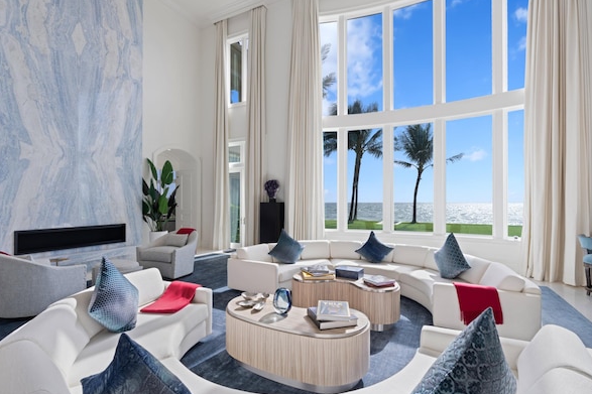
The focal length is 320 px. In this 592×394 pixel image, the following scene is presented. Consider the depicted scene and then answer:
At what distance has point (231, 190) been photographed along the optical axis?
8418 millimetres

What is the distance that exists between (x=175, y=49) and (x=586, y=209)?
8.73m

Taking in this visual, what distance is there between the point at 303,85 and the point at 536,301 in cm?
578

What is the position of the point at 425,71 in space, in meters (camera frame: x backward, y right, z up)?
(-6.50, 2.58, 2.52)

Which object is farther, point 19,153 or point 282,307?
point 19,153

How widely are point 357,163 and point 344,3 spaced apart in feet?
11.3

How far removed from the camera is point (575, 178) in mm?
4754

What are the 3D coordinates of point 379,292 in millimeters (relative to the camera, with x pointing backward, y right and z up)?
(-3193, 818, -936)

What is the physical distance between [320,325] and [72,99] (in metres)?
5.73

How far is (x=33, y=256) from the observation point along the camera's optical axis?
4.93 meters

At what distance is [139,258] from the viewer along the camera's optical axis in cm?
546

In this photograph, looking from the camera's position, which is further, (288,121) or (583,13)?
(288,121)

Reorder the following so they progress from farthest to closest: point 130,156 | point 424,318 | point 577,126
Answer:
1. point 130,156
2. point 577,126
3. point 424,318

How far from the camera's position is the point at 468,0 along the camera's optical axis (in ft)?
20.1

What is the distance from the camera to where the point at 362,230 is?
7077 mm

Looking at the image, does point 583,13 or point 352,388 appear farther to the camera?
point 583,13

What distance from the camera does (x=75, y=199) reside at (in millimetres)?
5548

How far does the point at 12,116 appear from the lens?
15.6 ft

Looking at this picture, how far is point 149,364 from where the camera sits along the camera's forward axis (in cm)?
99

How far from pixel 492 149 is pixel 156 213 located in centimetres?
670

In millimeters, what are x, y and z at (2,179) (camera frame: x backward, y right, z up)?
(-4674, -4270, 251)

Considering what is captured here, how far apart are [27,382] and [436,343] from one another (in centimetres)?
190

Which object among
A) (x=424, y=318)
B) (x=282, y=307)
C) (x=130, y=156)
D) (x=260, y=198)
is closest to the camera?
(x=282, y=307)
